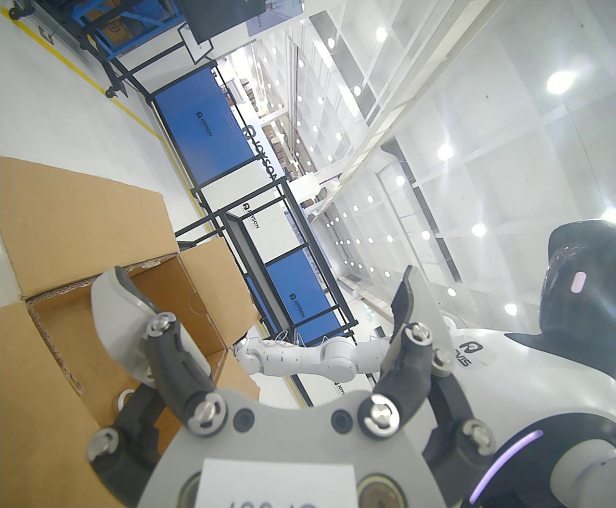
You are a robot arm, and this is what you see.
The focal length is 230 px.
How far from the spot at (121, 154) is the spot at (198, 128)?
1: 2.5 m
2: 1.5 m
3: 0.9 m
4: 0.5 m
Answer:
2
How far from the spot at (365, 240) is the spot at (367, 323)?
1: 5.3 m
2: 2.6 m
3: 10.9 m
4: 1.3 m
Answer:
2
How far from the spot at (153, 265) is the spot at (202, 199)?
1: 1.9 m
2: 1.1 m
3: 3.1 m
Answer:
3
